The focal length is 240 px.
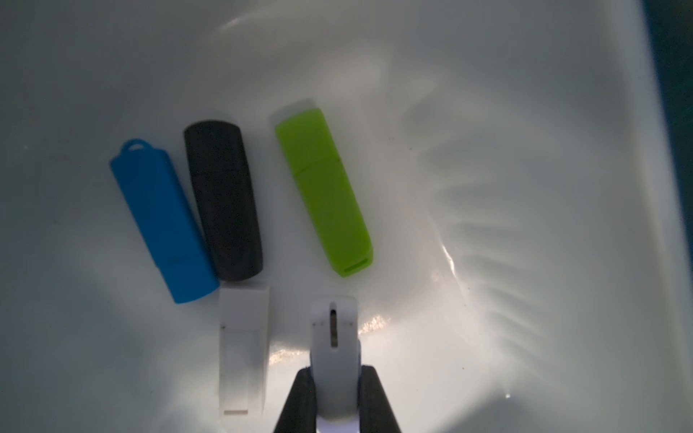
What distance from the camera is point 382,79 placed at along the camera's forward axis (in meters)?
0.088

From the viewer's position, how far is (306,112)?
0.088m

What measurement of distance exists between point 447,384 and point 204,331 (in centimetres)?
11.8

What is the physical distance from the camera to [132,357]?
0.098m

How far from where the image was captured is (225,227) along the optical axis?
0.088 meters

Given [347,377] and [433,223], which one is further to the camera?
[433,223]

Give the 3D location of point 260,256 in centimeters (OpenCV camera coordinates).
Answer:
(-3.3, 1.2, 9.7)

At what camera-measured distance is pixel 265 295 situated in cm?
10.0

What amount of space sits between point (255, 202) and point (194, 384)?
81 mm

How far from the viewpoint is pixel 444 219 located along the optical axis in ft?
0.337

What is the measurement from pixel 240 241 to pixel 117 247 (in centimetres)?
4.5

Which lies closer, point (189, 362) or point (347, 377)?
point (347, 377)

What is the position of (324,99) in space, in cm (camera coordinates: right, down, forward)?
(-0.7, -4.3, 8.8)

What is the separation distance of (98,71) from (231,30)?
4.4cm

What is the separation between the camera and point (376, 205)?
0.099 meters

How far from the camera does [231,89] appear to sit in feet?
0.276
